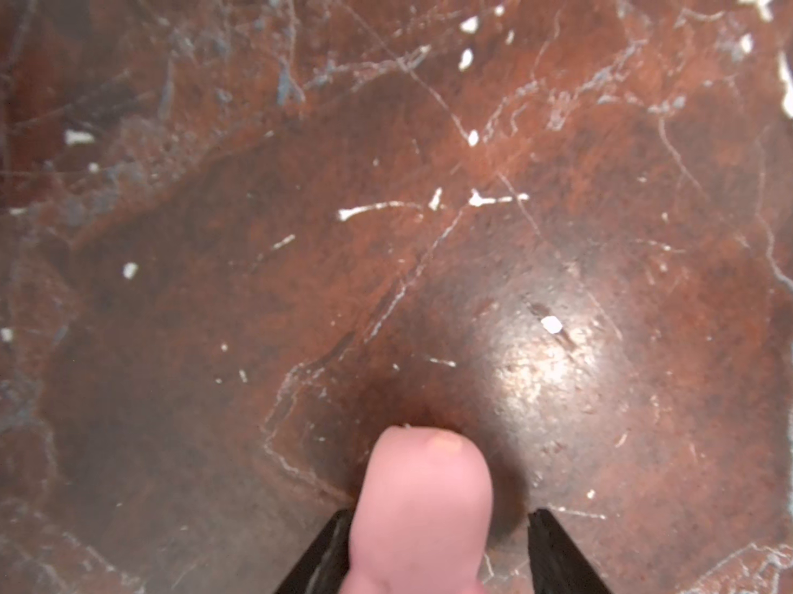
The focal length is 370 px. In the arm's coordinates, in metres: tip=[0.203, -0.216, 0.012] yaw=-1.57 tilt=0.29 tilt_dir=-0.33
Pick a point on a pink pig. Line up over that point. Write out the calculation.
Pink pig: at (392, 571)
Spot straight below the gripper: (440, 533)
Offset right in the image: about -0.011 m
Offset up in the image: about 0.003 m
Image right, in the arm's axes = (cos(yaw), sin(yaw)) = (cos(-1.57), sin(-1.57)) = (0.001, -1.000)
Image up, in the arm's axes = (-sin(yaw), cos(yaw)) = (1.000, 0.001)
Move = offset right * image right + offset up * image up = -0.011 * (0.001, -1.000) + 0.003 * (1.000, 0.001) = (0.003, 0.011) m
Target = tip + move = (0.203, -0.216) + (0.003, 0.011) = (0.206, -0.205) m
Distance to move = sqrt(0.003^2 + 0.011^2) = 0.011 m
Lined up before the move (within 0.02 m)? 0.011 < 0.02, so yes
